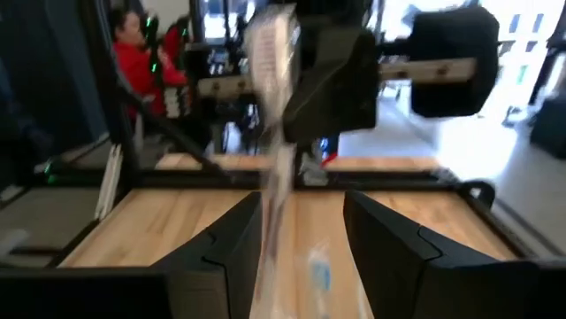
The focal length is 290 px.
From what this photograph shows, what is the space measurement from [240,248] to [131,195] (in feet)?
2.121

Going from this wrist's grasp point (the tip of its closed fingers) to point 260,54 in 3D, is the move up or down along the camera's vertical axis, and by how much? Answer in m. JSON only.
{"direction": "up", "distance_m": 0.057}

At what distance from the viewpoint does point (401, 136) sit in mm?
2976

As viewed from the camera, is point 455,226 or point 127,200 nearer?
point 455,226

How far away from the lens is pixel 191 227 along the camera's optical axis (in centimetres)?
52.8

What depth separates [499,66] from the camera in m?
0.144

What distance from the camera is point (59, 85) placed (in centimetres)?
257.6

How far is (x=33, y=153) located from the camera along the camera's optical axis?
2.111 feet

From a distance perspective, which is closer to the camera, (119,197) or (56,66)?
(119,197)

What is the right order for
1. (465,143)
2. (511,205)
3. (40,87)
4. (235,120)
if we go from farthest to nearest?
1. (465,143)
2. (40,87)
3. (511,205)
4. (235,120)

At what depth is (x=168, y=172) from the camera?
2.245 ft

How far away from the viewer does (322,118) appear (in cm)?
13.1

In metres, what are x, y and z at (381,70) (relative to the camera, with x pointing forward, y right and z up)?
(0.159, 0.055, 0.048)

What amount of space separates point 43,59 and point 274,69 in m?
3.193

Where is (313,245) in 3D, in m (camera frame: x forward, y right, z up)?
(0.483, 0.054, -0.149)

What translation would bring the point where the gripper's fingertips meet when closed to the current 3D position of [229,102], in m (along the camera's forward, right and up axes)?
(0.087, -0.046, 0.056)

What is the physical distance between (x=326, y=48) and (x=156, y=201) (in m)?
0.560

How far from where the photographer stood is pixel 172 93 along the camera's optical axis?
170.5 centimetres

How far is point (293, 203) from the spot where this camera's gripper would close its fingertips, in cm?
49.1

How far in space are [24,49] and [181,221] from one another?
2.762 meters

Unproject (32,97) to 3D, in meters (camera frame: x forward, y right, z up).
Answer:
(2.393, -2.102, 0.503)

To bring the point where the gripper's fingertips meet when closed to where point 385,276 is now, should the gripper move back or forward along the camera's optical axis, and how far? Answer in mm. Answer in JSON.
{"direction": "back", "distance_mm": 33}

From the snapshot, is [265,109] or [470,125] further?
[470,125]

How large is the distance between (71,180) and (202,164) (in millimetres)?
330

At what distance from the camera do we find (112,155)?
59.9cm

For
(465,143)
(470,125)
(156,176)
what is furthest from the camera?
(470,125)
